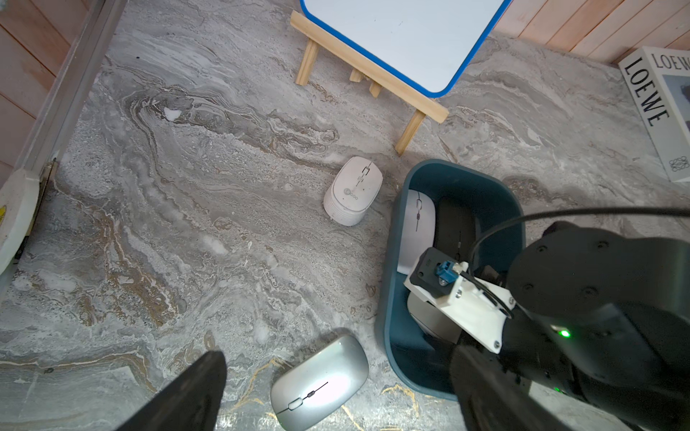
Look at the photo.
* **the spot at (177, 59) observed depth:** 33.9 centimetres
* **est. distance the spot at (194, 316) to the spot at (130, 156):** 19.9 centimetres
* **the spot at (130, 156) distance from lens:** 29.5 centimetres
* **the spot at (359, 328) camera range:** 29.3 centimetres
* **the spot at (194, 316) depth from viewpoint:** 26.5 centimetres
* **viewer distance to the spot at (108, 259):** 26.3 centimetres
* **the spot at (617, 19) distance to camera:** 47.5 centimetres
